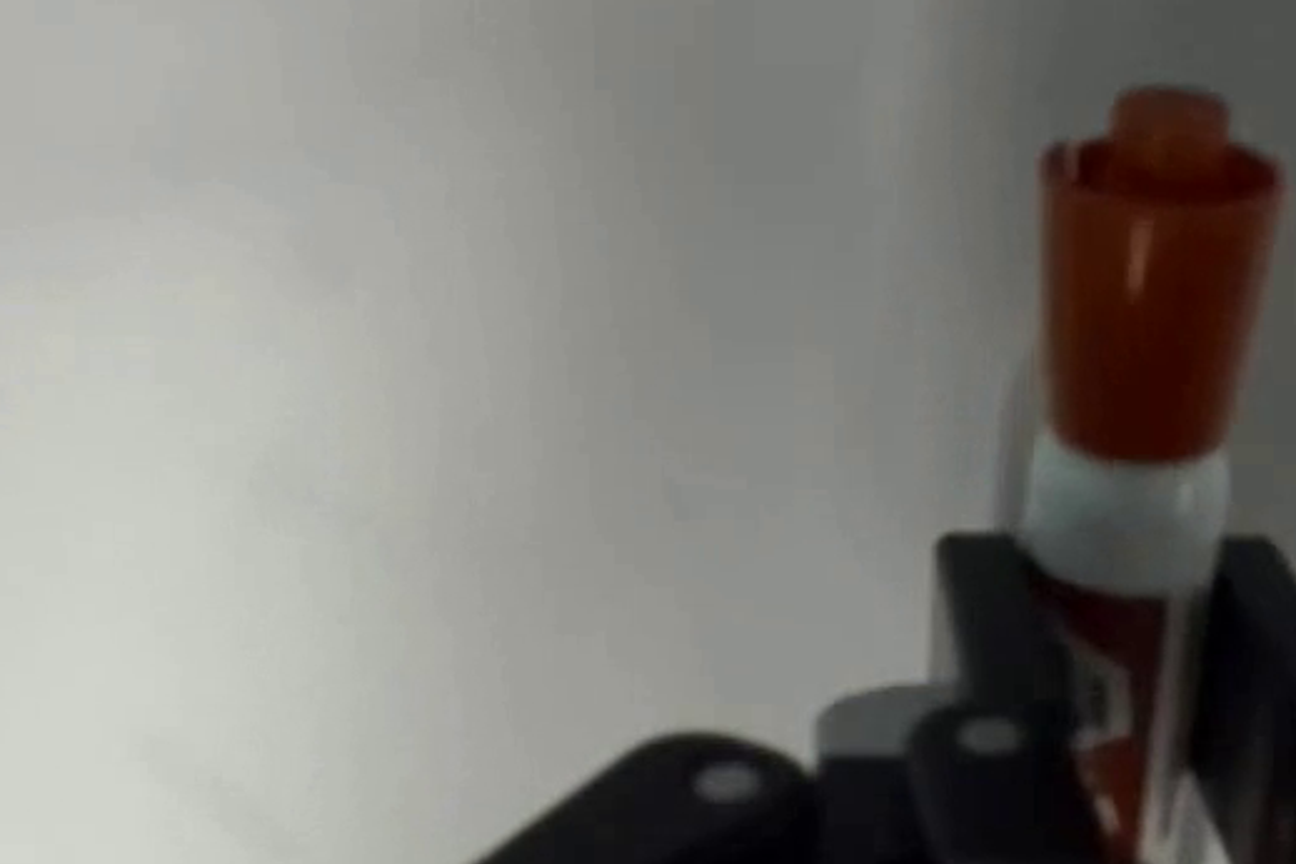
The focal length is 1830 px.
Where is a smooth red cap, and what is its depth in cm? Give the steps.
Location: (1159, 191)
Edges: (1162, 88), (1162, 460)
Span in pixels = 460 − 88 = 372 px
Actual span ≈ 3.0 cm
Depth = focal length × actual span ÷ span in pixels = 1830 × 3.0 ÷ 372 = 14.8 cm
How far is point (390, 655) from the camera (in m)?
0.19
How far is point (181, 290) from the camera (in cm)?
18.0
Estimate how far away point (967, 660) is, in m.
0.14
